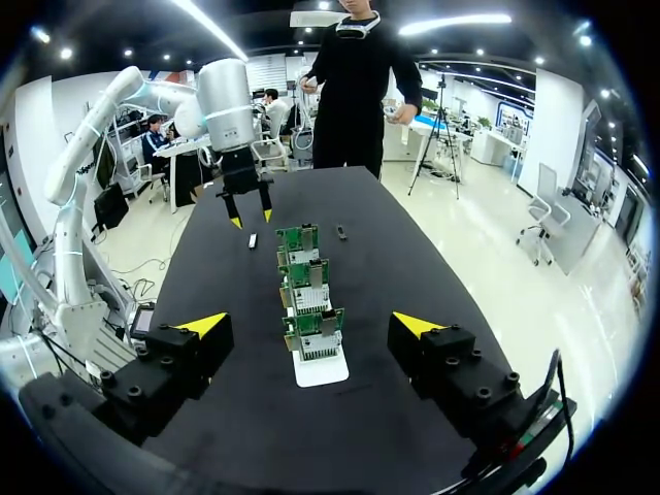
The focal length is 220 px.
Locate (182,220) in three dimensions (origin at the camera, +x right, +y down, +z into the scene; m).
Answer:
(-1.492, -0.233, 2.050)

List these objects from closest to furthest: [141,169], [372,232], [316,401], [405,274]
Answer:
[316,401] → [405,274] → [372,232] → [141,169]

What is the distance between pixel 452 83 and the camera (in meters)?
3.843

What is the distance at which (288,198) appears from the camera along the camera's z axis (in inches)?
27.11

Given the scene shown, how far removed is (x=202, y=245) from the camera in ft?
1.747

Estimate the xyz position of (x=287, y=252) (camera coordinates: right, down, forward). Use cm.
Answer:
(-4.9, 1.7, 34.1)

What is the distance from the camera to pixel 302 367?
0.973 ft

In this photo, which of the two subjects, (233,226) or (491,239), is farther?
(491,239)

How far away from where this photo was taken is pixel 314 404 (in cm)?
25.1

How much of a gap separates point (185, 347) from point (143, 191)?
419.7cm

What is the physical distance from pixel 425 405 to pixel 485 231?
219.3 centimetres

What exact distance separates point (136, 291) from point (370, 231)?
1866 mm

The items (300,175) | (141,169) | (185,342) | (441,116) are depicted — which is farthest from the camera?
(141,169)

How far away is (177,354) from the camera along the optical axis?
62mm

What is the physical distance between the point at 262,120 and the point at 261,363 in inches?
122.93

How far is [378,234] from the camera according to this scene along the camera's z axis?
0.533 meters

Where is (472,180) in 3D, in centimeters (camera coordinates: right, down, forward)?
(237.8, -93.3, 265.5)

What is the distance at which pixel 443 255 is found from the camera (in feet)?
5.084

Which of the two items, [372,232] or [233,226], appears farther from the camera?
[233,226]

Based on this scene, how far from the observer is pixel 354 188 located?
72.3cm

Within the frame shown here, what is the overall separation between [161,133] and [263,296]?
11.326 feet

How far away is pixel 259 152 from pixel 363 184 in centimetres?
211.2

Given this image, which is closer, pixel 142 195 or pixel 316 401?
pixel 316 401
